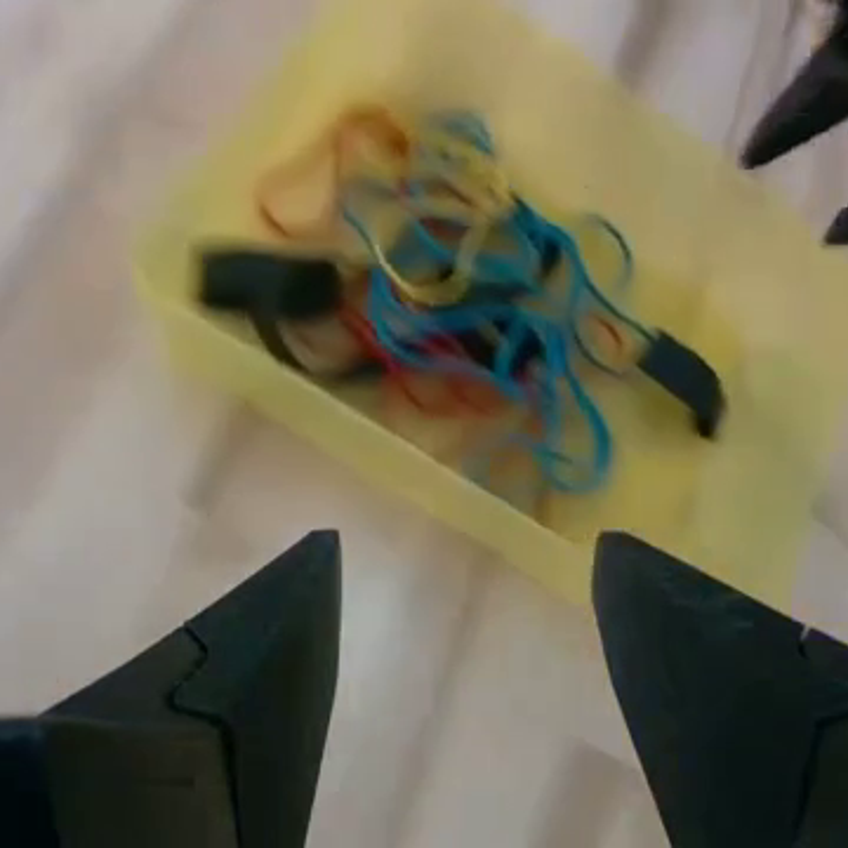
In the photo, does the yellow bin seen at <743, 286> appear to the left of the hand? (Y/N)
N
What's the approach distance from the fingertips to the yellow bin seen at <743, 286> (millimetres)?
~294 mm
